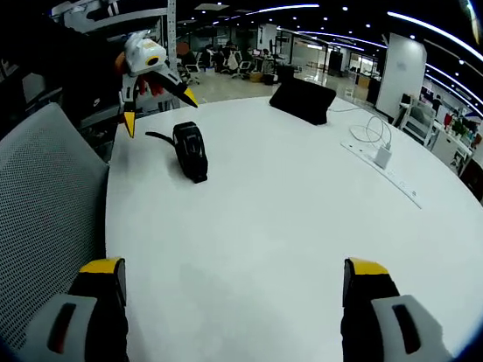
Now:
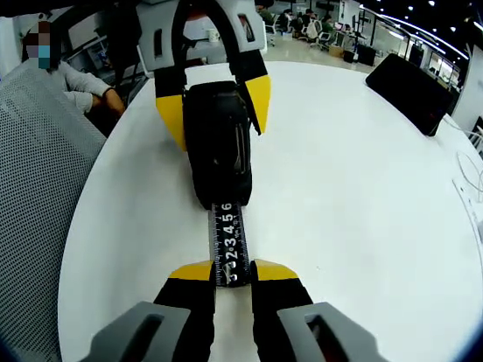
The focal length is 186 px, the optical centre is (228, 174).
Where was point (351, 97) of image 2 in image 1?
[256, 118]
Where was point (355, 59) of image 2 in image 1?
[275, 81]
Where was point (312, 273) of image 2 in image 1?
[243, 192]
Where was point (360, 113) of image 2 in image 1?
[262, 126]
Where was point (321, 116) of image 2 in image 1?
[236, 134]
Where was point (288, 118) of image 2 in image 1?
[217, 139]
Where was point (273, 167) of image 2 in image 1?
[213, 160]
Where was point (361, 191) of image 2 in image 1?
[261, 161]
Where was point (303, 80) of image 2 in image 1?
[223, 114]
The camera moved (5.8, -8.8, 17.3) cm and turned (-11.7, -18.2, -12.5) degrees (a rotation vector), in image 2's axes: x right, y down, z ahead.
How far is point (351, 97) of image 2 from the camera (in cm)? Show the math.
In image 1: (256, 118)
Lens distortion: too large to triangulate
Estimated depth ≈ 28.7 cm
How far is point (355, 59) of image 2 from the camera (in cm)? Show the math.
In image 1: (275, 81)
Lens distortion: too large to triangulate
Estimated depth ≈ 294.7 cm
